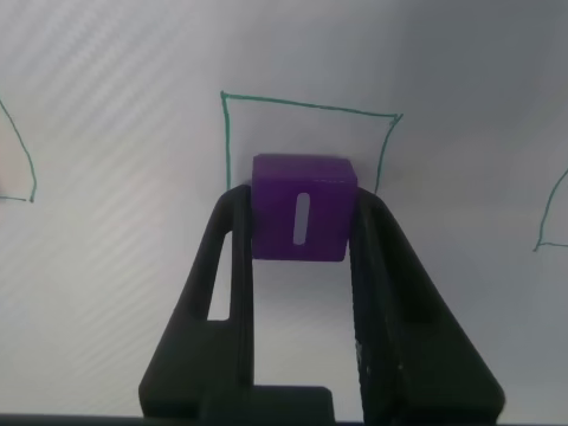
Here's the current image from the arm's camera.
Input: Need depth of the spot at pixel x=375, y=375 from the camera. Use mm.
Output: The camera is separated from the spot at pixel x=375, y=375 by 81 mm.
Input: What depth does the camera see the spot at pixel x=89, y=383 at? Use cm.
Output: The estimated depth of the spot at pixel x=89, y=383 from the camera is 18.1 cm.
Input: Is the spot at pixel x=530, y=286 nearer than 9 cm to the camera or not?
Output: No
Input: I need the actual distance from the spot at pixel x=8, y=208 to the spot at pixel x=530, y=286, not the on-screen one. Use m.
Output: Between the spot at pixel x=8, y=208 and the spot at pixel x=530, y=286, the distance is 0.200 m.
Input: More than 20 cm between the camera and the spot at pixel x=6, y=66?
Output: No
